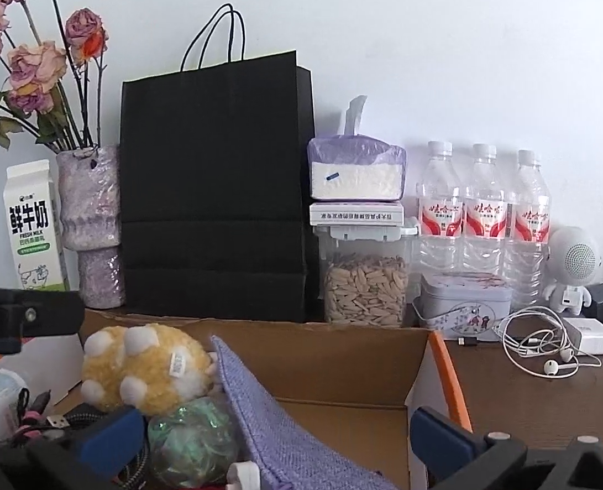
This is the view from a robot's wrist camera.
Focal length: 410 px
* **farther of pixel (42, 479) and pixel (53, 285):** pixel (53, 285)
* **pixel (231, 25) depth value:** 21.3 in
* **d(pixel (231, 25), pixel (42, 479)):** 24.0 in
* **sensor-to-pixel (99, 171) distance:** 20.4 in
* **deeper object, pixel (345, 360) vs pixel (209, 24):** pixel (209, 24)
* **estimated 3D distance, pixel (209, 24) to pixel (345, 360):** 20.8 in
